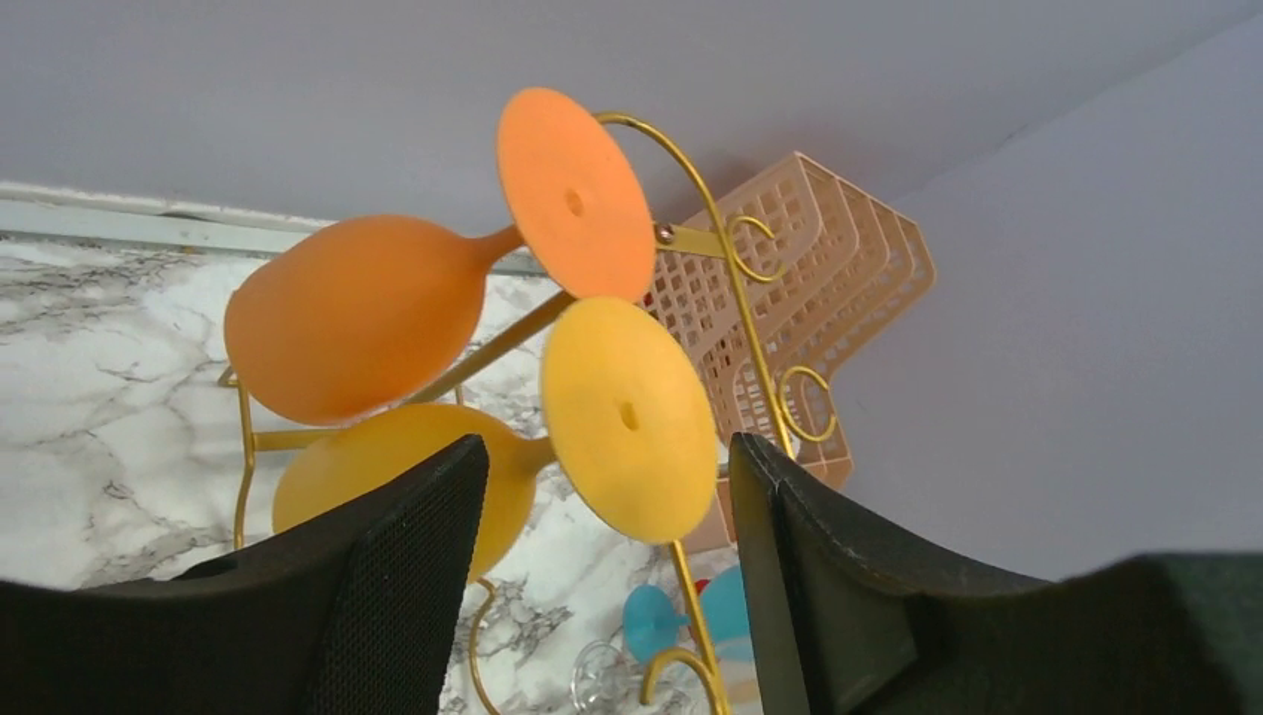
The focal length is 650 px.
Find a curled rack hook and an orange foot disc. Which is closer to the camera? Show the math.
Curled rack hook: at (805, 371), depth ≈ 85.3 cm
Orange foot disc: at (568, 178), depth ≈ 20.1 cm
Compare the depths: 20.1 < 85.3
Closer: orange foot disc
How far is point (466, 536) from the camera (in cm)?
12.6
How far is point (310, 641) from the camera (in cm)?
6.6
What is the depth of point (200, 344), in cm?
42.4
